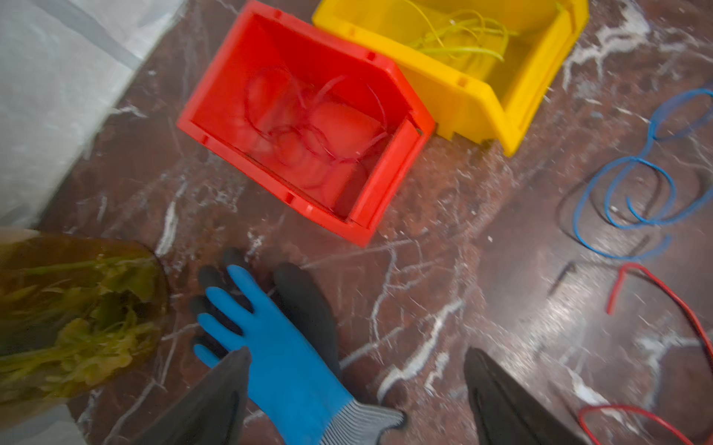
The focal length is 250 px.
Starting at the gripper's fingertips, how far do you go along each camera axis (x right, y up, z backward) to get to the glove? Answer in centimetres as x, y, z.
(-5.0, -8.4, -11.5)
